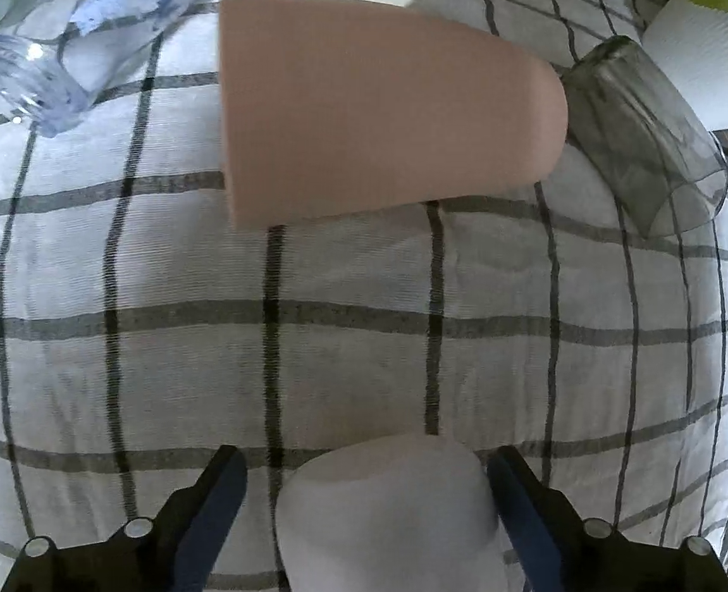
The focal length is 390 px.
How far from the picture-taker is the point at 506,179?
12.4 cm

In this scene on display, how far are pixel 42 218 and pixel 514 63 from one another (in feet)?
0.599

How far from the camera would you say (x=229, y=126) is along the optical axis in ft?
0.245

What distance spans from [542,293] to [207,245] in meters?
0.136

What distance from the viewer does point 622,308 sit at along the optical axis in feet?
0.546

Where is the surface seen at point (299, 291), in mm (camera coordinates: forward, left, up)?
(136, 23, 2)

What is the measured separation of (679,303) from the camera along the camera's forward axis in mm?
178

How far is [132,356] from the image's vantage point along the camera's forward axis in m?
0.121

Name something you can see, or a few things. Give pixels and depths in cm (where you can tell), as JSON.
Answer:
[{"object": "pink cup", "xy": [370, 109], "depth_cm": 8.6}, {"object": "checked cloth", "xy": [116, 298], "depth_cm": 12.2}, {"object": "clear bottle", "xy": [97, 14]}, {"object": "white cup", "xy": [392, 559], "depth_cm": 8.1}, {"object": "smoky glass tumbler", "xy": [649, 134]}]

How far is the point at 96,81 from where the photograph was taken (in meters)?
0.112

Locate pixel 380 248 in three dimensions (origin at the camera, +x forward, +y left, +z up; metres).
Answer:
(0.143, -0.006, 0.017)

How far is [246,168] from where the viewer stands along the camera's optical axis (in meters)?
0.083

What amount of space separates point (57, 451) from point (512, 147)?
19.7 centimetres

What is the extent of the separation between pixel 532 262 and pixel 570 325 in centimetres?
3.4

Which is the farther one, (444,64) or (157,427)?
(157,427)

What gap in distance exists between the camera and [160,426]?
120mm

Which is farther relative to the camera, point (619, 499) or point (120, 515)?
point (619, 499)

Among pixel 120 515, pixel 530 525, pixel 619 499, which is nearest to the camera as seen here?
pixel 530 525
